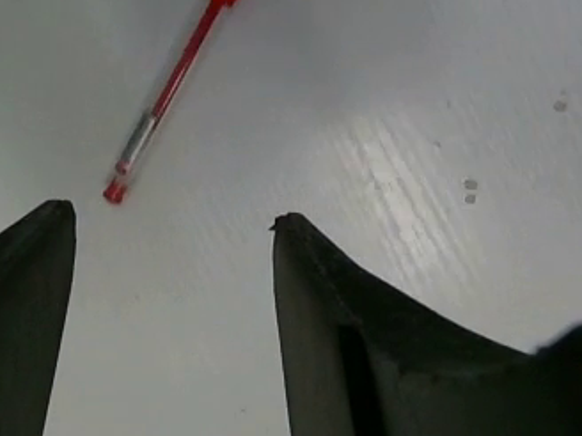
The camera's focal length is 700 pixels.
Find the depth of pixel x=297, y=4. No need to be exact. 23 cm
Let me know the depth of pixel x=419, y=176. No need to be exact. 25 cm
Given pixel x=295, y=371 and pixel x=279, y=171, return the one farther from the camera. pixel x=279, y=171
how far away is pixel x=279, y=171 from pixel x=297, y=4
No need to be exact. 6 cm
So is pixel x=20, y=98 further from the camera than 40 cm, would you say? no
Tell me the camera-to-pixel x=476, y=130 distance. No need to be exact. 25 cm
